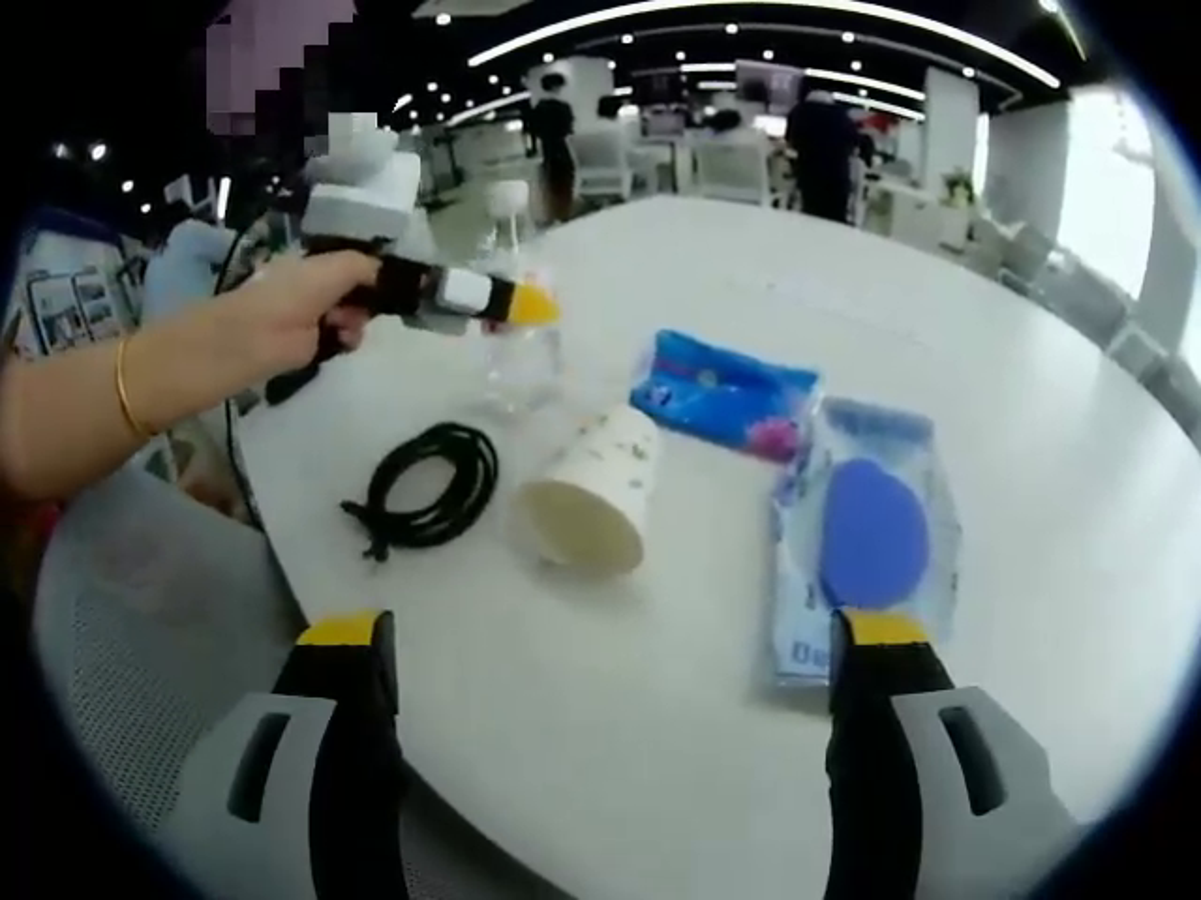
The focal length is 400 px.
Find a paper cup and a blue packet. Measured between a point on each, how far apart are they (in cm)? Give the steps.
Paper cup: pixel (586, 507), depth ≈ 17.6 cm
Blue packet: pixel (719, 394), depth ≈ 28.5 cm
Difference in the image plane ≈ 11.2 cm
Depth difference = 28.5 − 17.6 = 10.9 cm
Total distance = √(difference in the image plane² + depth difference²) = √(11.2² + 10.9²) = 15.6 cm
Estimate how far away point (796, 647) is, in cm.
15.4
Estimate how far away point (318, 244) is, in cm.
15.6
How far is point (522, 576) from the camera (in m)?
0.21
